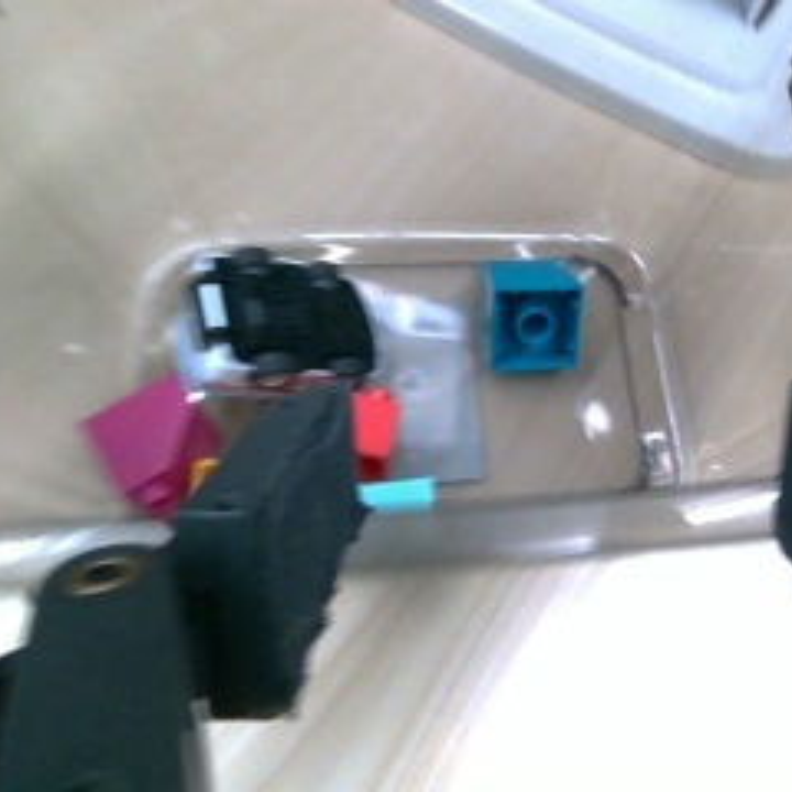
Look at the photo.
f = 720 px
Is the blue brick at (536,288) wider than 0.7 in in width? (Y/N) Y
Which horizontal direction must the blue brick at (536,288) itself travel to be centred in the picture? left
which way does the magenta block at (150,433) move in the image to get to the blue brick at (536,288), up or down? up
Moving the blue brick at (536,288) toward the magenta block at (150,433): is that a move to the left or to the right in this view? left
